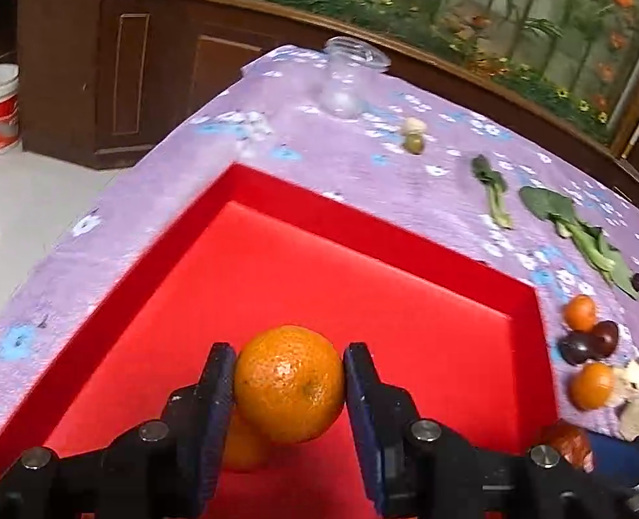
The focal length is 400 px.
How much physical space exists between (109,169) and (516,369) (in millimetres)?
1601

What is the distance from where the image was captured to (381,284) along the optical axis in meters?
0.265

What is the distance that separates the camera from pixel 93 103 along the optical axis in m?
1.212

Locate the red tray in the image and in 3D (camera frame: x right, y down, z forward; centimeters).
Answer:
[396, 261], at (5.4, 0.1, 27.6)

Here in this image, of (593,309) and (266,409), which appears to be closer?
(266,409)

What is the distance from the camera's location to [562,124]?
1.237 m

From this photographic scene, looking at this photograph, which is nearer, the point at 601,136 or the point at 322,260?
the point at 322,260

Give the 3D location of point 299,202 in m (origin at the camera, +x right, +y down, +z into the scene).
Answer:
(-0.013, -0.038, 0.268)

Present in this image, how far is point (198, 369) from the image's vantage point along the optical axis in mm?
181

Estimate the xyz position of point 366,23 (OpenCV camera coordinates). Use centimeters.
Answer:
(17.4, -79.6, 118.1)

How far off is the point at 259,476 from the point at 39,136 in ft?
5.635

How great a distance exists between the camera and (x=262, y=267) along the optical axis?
0.243 meters

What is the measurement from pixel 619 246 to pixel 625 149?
1342 mm

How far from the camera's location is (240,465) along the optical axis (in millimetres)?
140

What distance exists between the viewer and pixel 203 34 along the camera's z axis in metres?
1.180

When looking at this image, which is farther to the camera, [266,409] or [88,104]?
[88,104]

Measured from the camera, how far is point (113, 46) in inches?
43.67

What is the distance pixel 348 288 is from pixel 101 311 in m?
0.150
